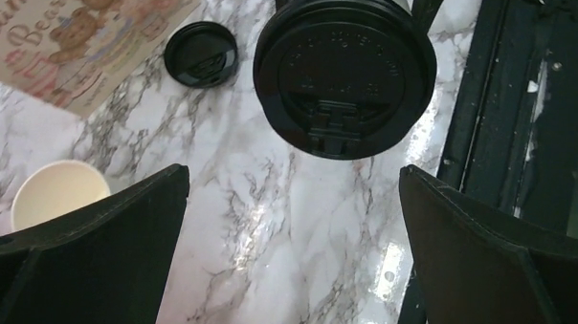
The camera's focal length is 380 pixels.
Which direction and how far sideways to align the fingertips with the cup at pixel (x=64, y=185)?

Left: 230 mm

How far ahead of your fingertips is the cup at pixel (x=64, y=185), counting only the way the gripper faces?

106 mm

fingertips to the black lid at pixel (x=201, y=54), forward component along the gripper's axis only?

295 mm

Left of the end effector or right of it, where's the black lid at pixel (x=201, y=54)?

Left

